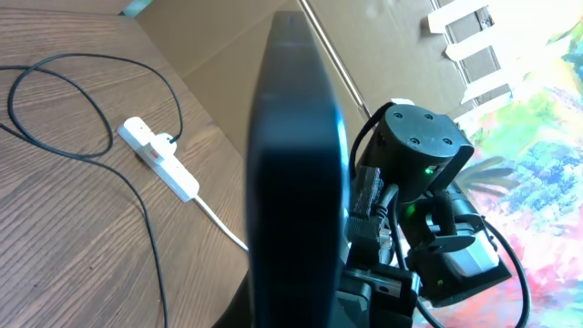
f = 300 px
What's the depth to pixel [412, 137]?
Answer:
Depth: 20.3 cm.
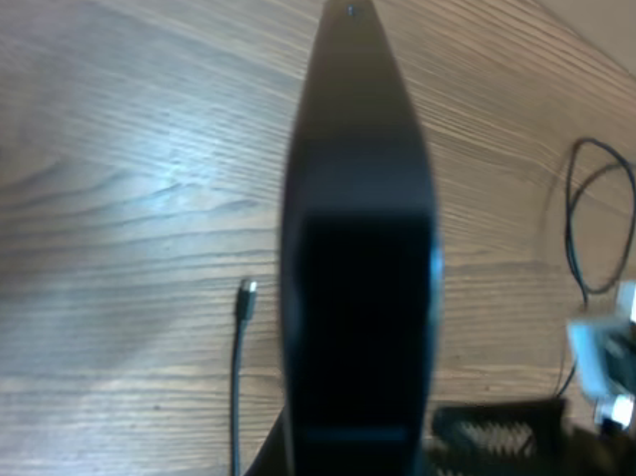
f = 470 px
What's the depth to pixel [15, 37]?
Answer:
Depth: 25.5 cm.
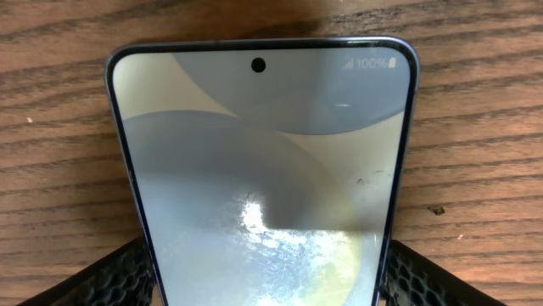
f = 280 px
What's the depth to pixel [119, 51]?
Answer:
Depth: 6.9 cm.
